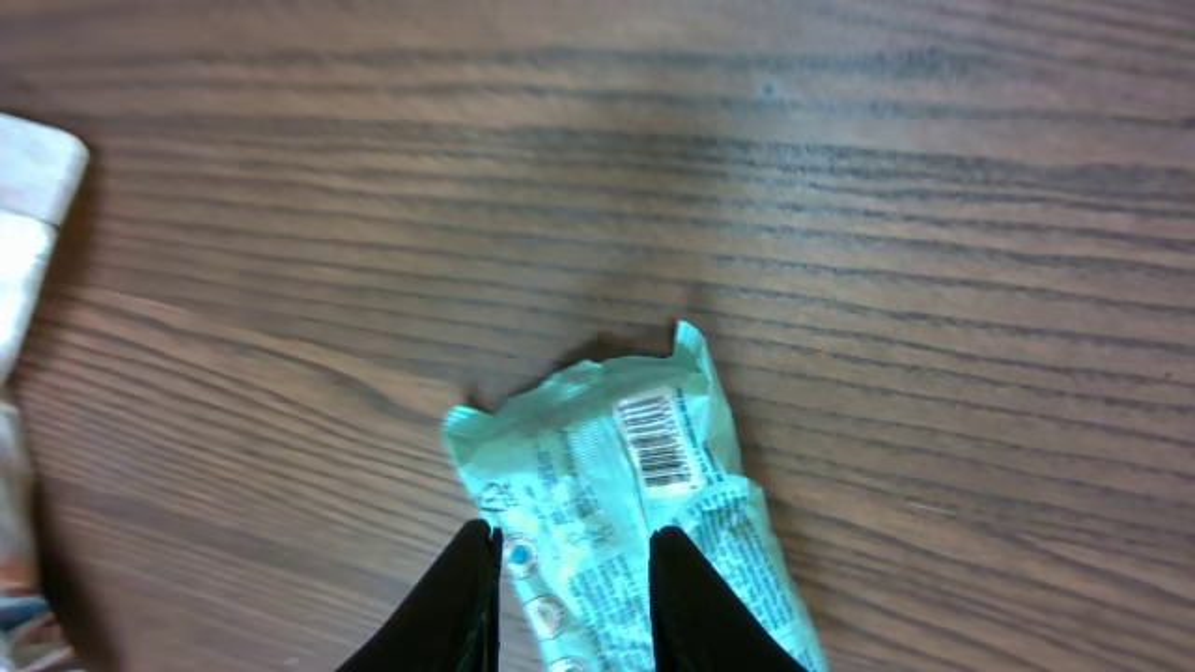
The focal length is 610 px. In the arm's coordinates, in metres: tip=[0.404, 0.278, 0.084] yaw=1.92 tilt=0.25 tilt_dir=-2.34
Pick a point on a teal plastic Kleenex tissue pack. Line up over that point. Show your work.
Teal plastic Kleenex tissue pack: pixel (600, 463)
Spot straight below the gripper: (621, 412)
Offset right in the picture ≈ -0.005 m
Offset up in the picture ≈ -0.014 m
Picture right, in the arm's axes = (cos(yaw), sin(yaw)) = (cos(1.92), sin(1.92)) = (-0.342, 0.940)
Picture up, in the arm's axes = (-sin(yaw), cos(yaw)) = (-0.940, -0.342)
Move = offset right × picture right + offset up × picture up = -0.005 × (-0.342, 0.940) + (-0.014) × (-0.940, -0.342) = (0.015, 0.000) m
New position = tip + move = (0.404, 0.278) + (0.015, 0.000) = (0.419, 0.278) m
Distance to move = √(0.015² + 0.000²) = 0.015 m
Lined up to begin with (within 0.02 m)? 0.015 < 0.02, so yes
